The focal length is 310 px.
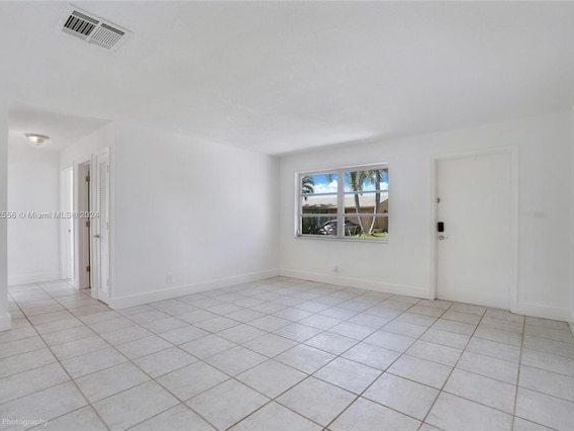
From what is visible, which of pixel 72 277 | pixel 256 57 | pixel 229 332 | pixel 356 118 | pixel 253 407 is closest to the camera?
pixel 253 407

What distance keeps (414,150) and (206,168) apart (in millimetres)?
3436

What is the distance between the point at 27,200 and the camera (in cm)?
589

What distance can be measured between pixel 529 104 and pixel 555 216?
140cm

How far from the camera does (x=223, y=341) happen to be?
3.13 meters

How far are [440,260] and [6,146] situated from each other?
579 centimetres

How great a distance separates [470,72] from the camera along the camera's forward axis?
2687mm

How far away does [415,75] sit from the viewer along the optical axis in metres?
2.75

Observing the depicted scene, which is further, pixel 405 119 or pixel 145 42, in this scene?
pixel 405 119

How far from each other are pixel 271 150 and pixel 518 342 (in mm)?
4679

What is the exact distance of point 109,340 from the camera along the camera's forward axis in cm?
316

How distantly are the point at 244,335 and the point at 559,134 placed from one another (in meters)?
4.45

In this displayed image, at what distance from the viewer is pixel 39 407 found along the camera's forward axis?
2066mm

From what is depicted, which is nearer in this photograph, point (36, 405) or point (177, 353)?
point (36, 405)

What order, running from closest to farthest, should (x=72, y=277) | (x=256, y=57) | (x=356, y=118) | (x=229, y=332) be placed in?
(x=256, y=57) < (x=229, y=332) < (x=356, y=118) < (x=72, y=277)

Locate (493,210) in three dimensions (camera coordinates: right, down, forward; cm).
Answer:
(287, -6, 422)

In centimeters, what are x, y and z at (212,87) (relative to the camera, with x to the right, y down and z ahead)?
(-73, -127, 307)

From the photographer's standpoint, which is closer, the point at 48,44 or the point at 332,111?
the point at 48,44

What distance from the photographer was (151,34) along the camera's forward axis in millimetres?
2192

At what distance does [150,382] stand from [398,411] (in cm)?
180

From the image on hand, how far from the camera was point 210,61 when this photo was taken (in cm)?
255

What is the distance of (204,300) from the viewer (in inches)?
182

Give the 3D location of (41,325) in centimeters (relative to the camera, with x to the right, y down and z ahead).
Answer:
(-283, 127, 363)
